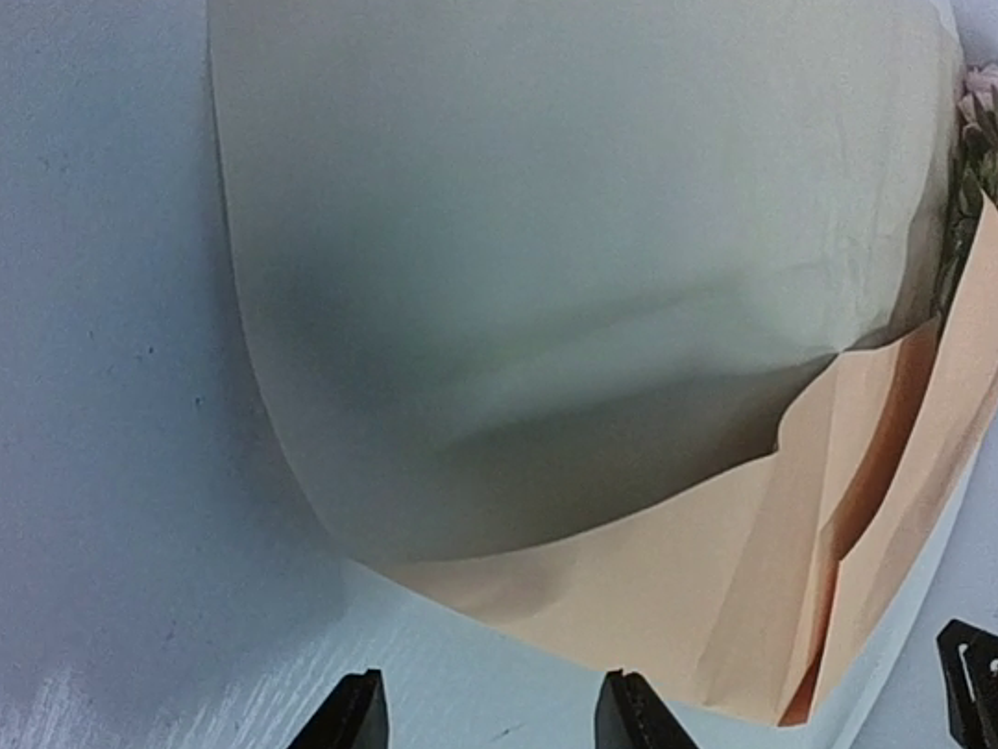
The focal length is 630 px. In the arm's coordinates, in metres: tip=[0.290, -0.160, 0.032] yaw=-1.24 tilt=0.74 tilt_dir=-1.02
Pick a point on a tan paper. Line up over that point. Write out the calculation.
Tan paper: pixel (821, 509)
Going straight down, the gripper lands at: (390, 606)
Gap right in the image ~ 0.209 m
Gap up in the image ~ -0.055 m (as if seen from straight overhead; perspective puts the point's pixel above the landing spot)
Image right, in the arm's axes = (cos(yaw), sin(yaw)) = (cos(-1.24), sin(-1.24)) = (0.325, -0.946)
Image up, in the arm's axes = (-sin(yaw), cos(yaw)) = (0.946, 0.325)
Move = gap right * image right + gap up * image up = 0.209 * (0.325, -0.946) + (-0.055) * (0.946, 0.325) = (0.016, -0.216) m
Target = tip + move = (0.290, -0.160) + (0.016, -0.216) = (0.306, -0.376) m
Length of the move = sqrt(0.016**2 + (-0.216)**2) = 0.217 m
Lined up already (within 0.02 m)? 0.217 >= 0.02, so no
